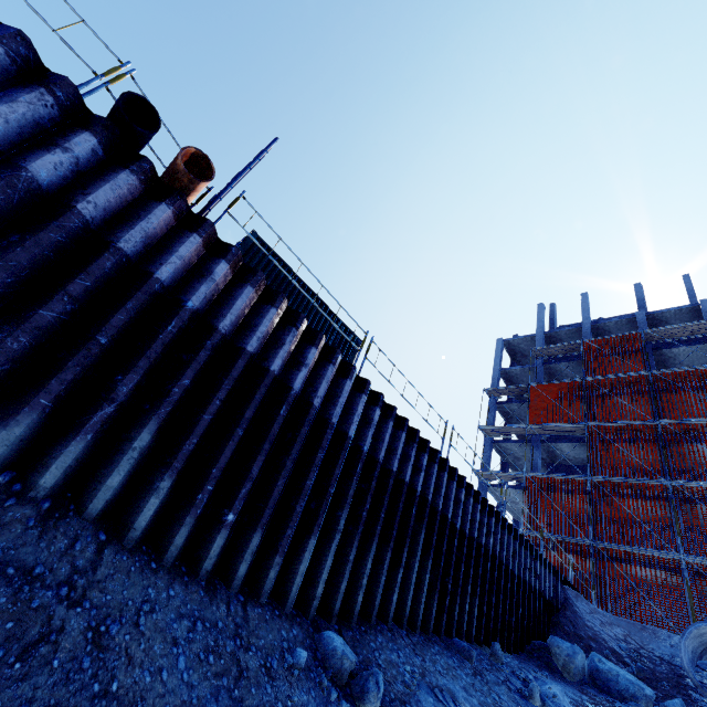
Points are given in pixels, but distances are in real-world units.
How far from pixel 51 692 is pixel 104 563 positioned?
1.04m

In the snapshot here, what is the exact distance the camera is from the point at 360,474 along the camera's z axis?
22.1 feet

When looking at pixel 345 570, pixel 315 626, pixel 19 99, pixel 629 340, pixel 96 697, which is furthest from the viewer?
pixel 629 340

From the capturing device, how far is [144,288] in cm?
428

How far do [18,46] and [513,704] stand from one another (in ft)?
39.4

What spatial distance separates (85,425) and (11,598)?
4.86 ft

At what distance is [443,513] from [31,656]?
304 inches

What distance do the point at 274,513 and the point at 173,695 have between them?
2.34 m

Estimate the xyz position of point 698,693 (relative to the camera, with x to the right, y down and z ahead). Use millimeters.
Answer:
(9933, 9775, 10172)

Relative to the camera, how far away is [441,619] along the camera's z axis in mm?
7691

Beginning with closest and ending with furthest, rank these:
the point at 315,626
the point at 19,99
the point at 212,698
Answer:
the point at 212,698
the point at 19,99
the point at 315,626

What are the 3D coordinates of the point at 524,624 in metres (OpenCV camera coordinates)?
(5.18, 8.23, 10.73)

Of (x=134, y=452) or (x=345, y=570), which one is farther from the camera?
(x=345, y=570)

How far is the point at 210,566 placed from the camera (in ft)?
14.2

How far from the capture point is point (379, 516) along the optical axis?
22.1 ft

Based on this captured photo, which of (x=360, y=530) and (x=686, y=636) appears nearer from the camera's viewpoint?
(x=360, y=530)

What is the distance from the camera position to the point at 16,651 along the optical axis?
248 cm

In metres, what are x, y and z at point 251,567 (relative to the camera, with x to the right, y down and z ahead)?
(-1.40, 2.93, 4.85)

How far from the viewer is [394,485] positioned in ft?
24.3

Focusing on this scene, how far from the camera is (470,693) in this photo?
6.12 meters

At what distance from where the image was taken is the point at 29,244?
11.6ft

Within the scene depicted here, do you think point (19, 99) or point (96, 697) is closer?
point (96, 697)

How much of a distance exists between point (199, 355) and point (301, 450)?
88.7 inches
